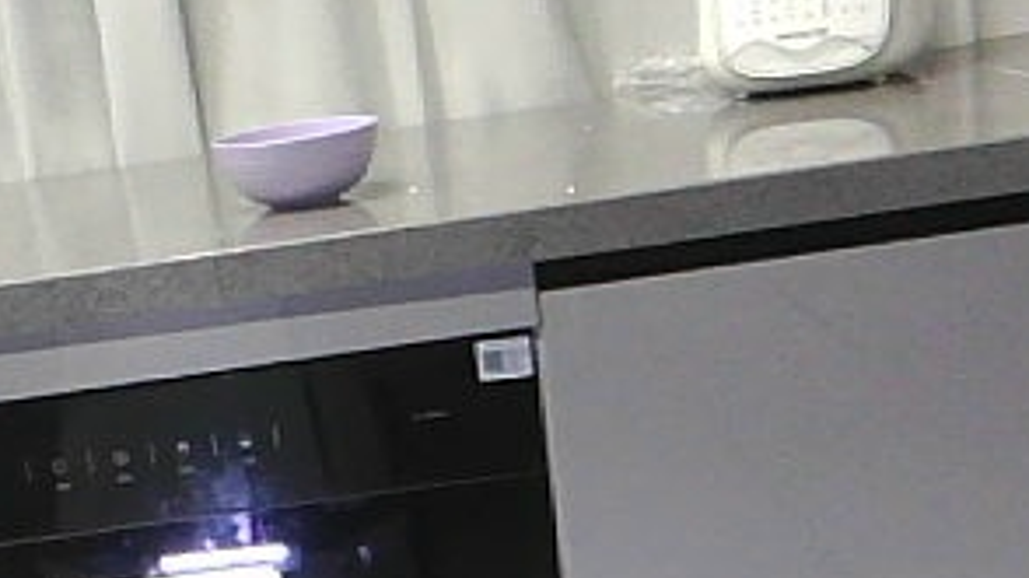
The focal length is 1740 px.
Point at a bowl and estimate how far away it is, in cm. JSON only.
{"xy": [292, 162], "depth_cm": 131.9}
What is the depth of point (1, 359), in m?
1.260
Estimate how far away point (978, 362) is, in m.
1.257
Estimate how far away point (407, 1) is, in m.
1.802
